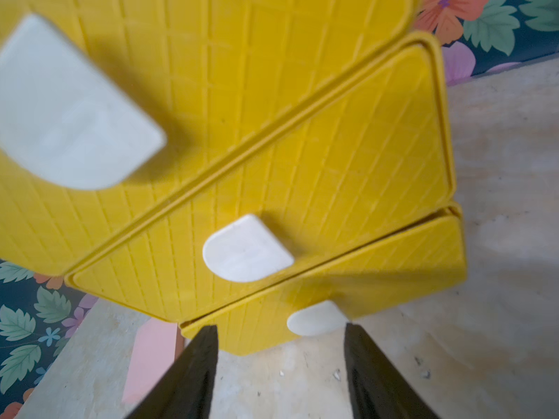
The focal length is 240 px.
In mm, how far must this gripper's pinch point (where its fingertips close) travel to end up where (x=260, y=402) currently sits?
120

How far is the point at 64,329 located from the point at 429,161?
2.391 ft

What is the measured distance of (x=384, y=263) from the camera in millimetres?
127

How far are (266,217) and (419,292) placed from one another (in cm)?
11.5

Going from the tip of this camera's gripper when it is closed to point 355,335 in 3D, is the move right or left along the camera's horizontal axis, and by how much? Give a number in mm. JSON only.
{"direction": "right", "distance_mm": 28}

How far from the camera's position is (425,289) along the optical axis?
0.15 metres

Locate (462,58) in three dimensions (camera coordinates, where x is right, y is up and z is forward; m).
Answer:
(0.199, 0.155, 0.257)

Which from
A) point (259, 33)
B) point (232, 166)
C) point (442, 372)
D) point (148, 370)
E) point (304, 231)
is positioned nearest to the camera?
point (259, 33)

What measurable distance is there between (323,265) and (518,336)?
11.0 centimetres

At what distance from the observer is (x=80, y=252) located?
0.352 ft

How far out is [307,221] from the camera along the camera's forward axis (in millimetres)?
108

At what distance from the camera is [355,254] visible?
122mm

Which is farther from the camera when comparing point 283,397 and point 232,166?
point 283,397

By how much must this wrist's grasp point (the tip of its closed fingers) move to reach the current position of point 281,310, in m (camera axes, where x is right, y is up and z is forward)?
(0.003, -0.012, 0.056)

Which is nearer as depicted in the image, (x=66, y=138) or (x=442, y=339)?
(x=66, y=138)

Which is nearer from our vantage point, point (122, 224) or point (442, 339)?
point (122, 224)

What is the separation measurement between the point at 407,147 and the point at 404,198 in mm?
24

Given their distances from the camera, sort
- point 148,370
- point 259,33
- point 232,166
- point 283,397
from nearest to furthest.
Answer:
point 259,33, point 232,166, point 283,397, point 148,370

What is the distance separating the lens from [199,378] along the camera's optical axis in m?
0.08

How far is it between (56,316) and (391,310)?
0.67 m

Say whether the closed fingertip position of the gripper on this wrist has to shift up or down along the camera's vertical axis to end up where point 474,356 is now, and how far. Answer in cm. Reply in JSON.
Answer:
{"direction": "down", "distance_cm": 2.8}

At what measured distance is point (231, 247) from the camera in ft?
0.35

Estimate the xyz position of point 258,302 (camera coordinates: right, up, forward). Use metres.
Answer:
(-0.013, -0.053, 0.145)

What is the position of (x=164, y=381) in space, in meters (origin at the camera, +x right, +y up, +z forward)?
(-0.034, -0.047, 0.070)

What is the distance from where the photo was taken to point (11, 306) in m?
0.45

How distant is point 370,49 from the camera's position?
65 mm

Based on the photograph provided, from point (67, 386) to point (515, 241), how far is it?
21.78 inches
